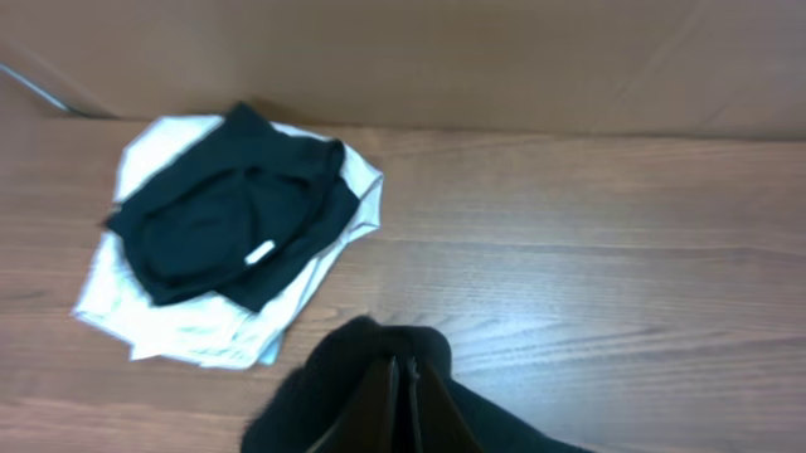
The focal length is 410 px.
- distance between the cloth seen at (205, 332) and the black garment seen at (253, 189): 6 in
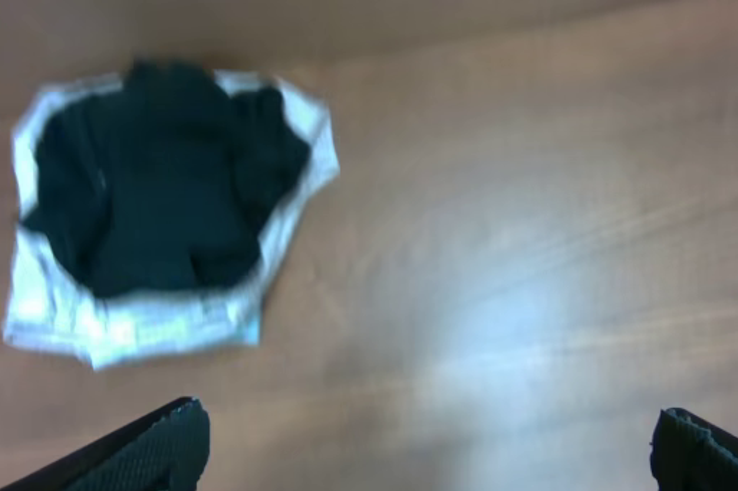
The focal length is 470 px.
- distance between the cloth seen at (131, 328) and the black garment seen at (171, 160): 6 in
